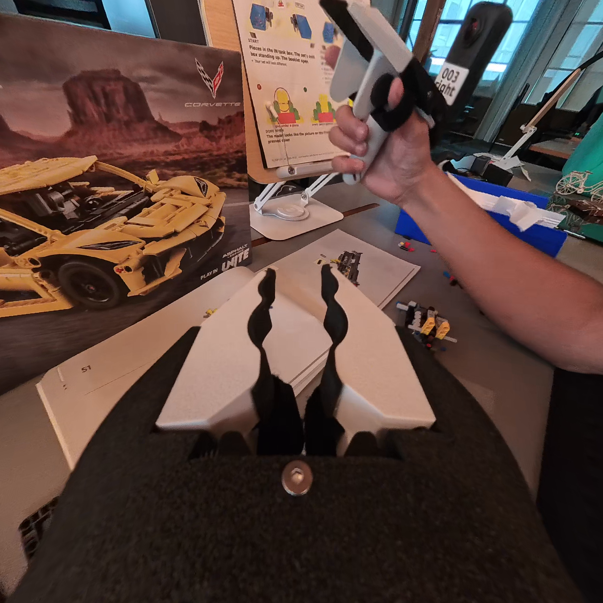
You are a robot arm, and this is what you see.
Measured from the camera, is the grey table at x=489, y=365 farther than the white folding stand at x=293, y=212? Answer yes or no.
No
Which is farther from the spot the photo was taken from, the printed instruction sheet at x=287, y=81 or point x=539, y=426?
The printed instruction sheet at x=287, y=81
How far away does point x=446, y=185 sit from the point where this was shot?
0.319m
